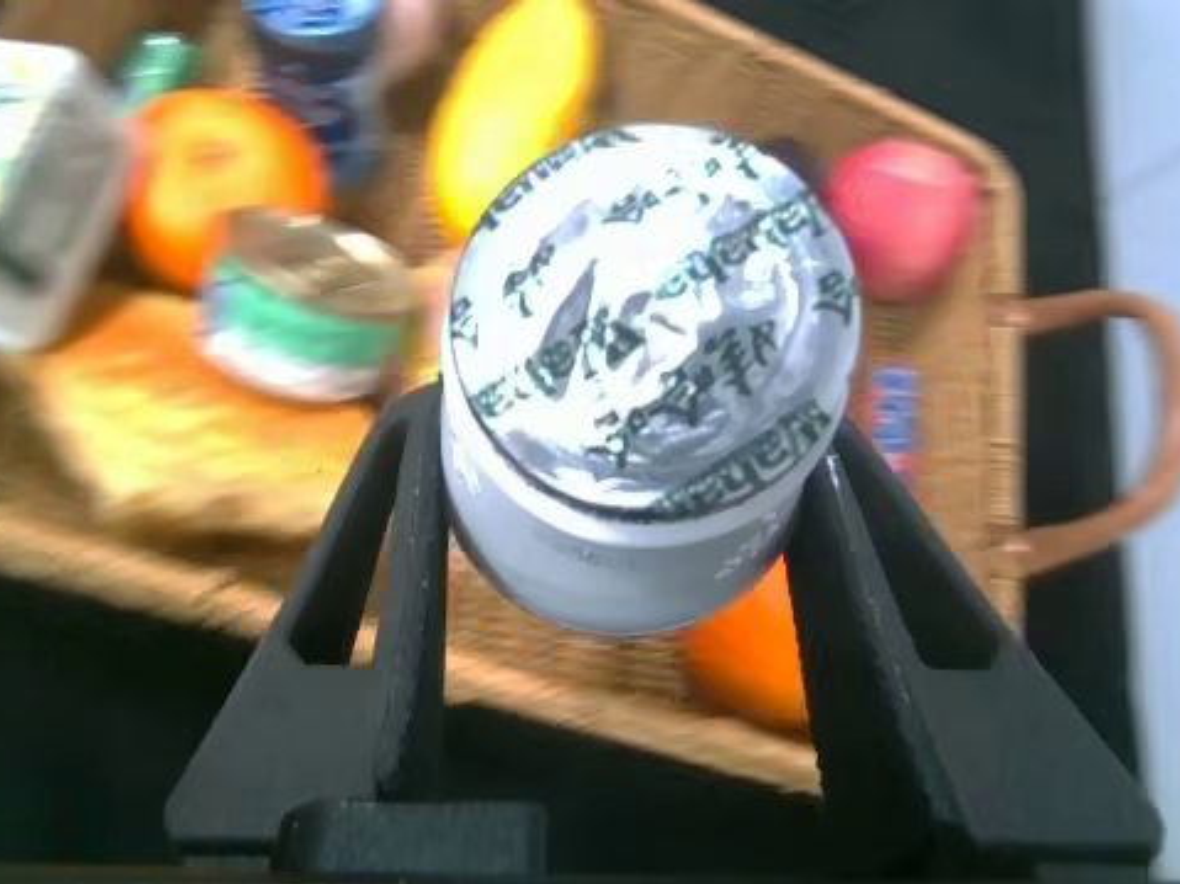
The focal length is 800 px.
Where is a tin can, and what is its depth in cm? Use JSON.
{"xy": [328, 82], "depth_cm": 28.5}
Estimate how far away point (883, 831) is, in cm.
7.8
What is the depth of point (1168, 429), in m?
0.280
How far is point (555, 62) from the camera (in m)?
0.333
